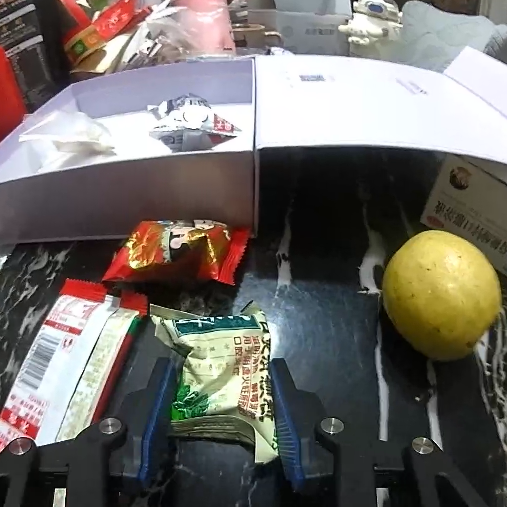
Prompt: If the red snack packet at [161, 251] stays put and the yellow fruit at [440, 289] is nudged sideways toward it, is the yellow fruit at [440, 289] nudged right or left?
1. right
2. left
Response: 2

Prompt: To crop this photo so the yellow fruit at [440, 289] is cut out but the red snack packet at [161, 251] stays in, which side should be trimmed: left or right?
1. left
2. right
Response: 2

